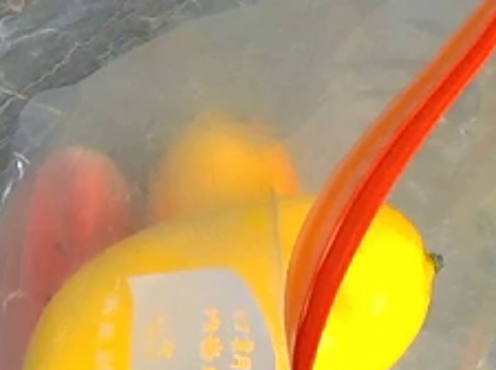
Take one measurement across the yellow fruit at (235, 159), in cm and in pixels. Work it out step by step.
Real size ≈ 5.5 cm
Edges: (156, 175), (286, 150)
Size in the image = √((286 - 156)² + (175 - 150)²) = 132 px
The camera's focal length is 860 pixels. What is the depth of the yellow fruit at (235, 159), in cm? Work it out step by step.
Depth = focal length · real size / size in the image = 860 · 5.5 / 132 = 35.8 cm
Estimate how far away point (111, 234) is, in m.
0.343
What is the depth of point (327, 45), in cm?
36.5
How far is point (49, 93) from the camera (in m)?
0.334
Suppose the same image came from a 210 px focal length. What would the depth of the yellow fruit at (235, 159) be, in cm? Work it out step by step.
Depth = focal length · real size / size in the image = 210 · 5.5 / 132 = 8.8 cm
